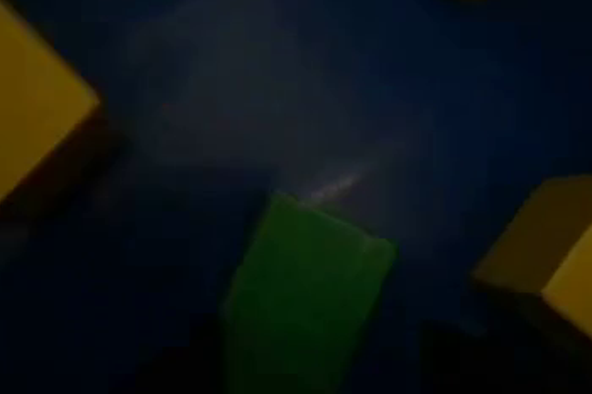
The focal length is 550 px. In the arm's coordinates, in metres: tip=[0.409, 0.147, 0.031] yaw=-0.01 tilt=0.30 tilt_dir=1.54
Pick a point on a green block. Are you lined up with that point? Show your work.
Green block: pixel (313, 269)
Going straight down, the gripper lands at: (324, 345)
Gap right in the image ≈ -0.002 m
Gap up in the image ≈ 0.016 m
Image right, in the arm's axes = (cos(yaw), sin(yaw)) = (cos(-0.01), sin(-0.01)) = (1.000, -0.010)
Image up, in the arm's axes = (-sin(yaw), cos(yaw)) = (0.010, 1.000)
Move = gap right × image right + gap up × image up = -0.002 × (1.000, -0.010) + 0.016 × (0.010, 1.000) = (-0.002, 0.016) m
Target = tip + move = (0.409, 0.147) + (-0.002, 0.016) = (0.407, 0.163) m
Length of the move = √((-0.002)² + 0.016²) = 0.016 m
Lined up (within 0.02 m)? 0.016 < 0.02, so yes
